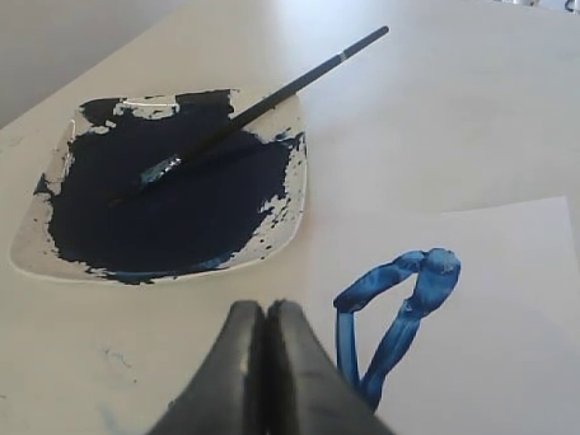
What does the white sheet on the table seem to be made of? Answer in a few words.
It looks like paper.

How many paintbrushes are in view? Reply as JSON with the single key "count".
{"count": 1}

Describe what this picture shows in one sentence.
A brush rests in a pale dish of dark blue paint on a light table, beside a white sheet with blue strokes on it, with dark gripper fingers at the bottom edge.

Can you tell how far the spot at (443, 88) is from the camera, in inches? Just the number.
24.5

